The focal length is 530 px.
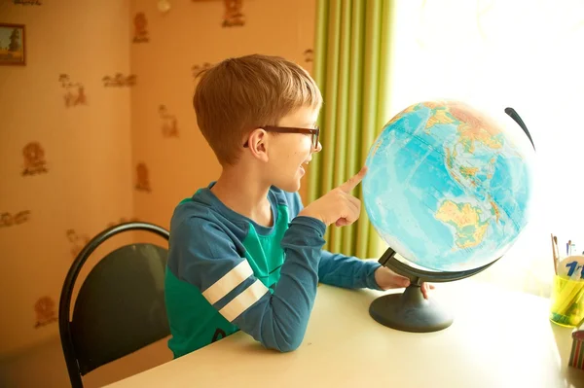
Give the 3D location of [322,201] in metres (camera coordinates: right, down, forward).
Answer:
(0.06, 0.02, 1.11)

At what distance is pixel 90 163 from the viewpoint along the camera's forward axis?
2469 millimetres

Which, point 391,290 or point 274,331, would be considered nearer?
point 274,331

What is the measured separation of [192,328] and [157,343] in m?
1.51

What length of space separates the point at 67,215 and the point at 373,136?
4.92ft

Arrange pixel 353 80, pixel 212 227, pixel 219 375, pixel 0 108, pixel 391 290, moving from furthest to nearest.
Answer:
pixel 0 108 → pixel 353 80 → pixel 391 290 → pixel 212 227 → pixel 219 375

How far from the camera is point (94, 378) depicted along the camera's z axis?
241cm

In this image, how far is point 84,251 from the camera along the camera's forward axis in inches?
50.6

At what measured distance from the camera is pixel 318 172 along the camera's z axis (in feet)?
6.03

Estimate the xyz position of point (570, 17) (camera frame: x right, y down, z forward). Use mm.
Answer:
(739, -467, 1397)

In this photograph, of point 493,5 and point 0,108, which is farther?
point 0,108

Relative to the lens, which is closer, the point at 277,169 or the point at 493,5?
the point at 277,169

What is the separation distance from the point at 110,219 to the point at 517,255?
1888 millimetres

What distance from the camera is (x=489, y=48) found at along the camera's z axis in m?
1.50

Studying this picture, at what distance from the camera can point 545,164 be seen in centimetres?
146

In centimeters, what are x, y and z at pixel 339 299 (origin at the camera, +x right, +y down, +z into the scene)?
(11, 25, 124)

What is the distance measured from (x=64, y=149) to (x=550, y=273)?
6.56 feet

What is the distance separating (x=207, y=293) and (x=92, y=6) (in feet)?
6.16

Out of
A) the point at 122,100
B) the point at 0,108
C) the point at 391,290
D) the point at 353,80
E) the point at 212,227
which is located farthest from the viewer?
the point at 122,100

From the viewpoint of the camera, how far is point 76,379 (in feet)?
3.97

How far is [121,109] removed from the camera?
2590 millimetres

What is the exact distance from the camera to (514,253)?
1547 millimetres

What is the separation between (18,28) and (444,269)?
1.97 metres
